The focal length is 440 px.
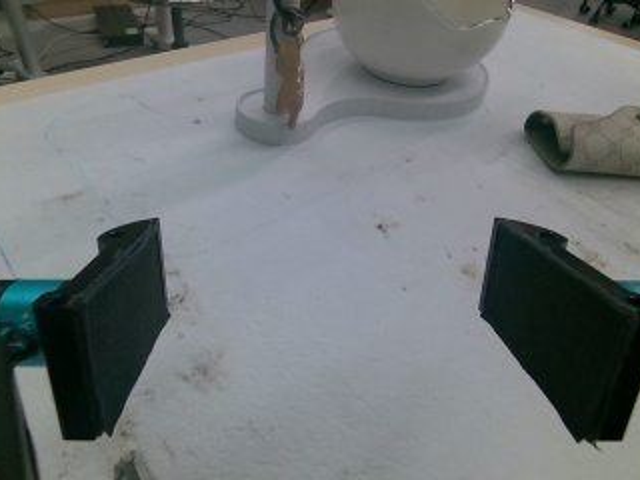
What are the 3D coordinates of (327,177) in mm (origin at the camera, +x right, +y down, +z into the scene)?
(4, -40, 278)

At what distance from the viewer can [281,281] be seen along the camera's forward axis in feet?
0.69

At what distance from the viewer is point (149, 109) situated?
1.025ft

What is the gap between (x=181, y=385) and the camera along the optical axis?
0.17 metres

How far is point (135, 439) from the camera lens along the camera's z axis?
0.15m

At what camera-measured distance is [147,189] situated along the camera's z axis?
24.7cm

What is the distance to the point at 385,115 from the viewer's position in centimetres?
34.3

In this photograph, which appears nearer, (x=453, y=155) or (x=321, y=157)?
(x=321, y=157)

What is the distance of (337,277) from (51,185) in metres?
0.17

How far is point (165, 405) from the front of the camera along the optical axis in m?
0.16

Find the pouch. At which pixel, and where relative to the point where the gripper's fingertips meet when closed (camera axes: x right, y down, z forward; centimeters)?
(623, 147), offset (19.8, -6.9, 18.6)

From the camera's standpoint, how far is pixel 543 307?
0.09 meters

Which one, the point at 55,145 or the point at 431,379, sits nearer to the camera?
the point at 431,379

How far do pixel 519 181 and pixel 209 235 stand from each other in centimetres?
21.0

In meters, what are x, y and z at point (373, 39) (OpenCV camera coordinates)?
(0.038, -0.148, 0.323)

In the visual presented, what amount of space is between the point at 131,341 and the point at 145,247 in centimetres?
2.0

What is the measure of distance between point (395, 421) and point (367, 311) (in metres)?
0.05

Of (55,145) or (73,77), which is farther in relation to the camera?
(73,77)
